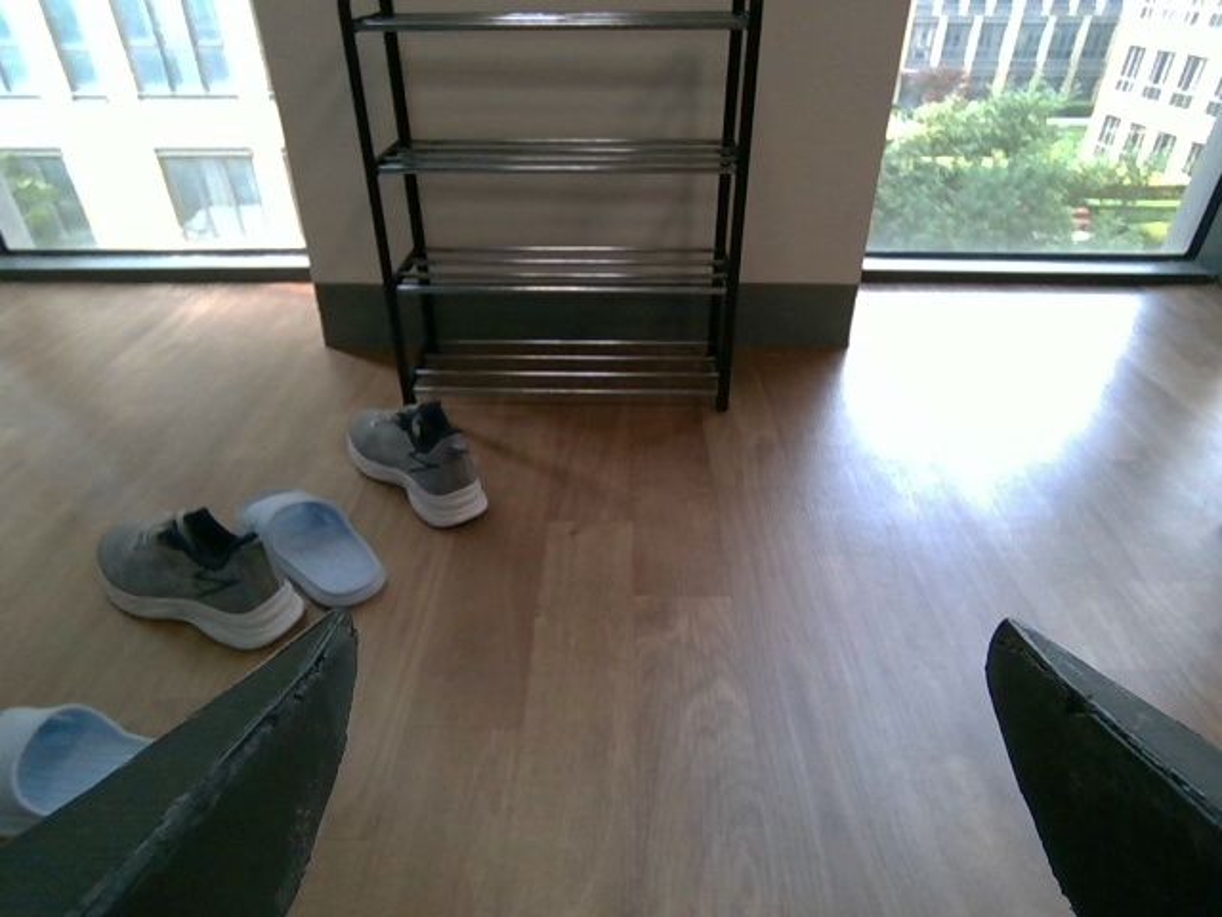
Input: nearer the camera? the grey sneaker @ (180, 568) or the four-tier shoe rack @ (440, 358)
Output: The closer one is the grey sneaker.
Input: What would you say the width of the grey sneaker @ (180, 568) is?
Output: Around 10.5 centimetres across.
